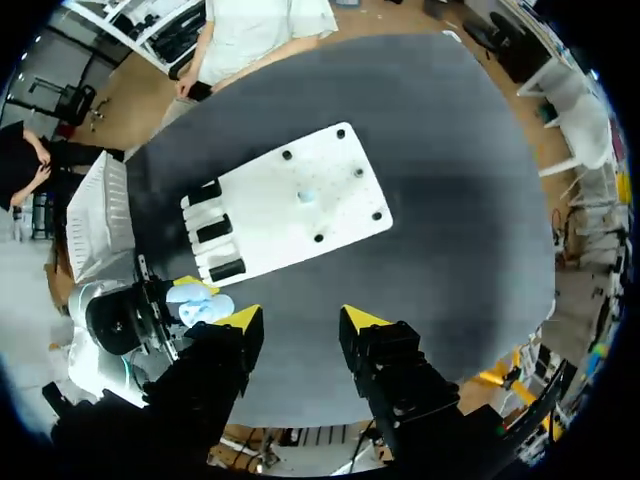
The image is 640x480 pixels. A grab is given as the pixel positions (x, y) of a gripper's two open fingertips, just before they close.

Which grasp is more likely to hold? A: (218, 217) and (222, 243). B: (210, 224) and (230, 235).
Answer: A

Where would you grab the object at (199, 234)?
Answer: [[216, 216], [224, 243]]

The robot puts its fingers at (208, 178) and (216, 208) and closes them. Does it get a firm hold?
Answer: Yes

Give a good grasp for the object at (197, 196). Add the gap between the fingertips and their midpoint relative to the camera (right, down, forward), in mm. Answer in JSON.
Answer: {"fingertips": [[205, 182], [211, 207]], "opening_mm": 42, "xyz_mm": [-152, -59, 295]}

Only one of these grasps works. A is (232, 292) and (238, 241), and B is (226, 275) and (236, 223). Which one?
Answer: A

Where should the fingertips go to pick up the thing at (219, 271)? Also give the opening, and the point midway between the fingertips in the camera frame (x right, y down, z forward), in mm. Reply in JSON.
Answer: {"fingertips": [[227, 255], [236, 282]], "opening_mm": 41, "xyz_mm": [-110, 52, 290]}

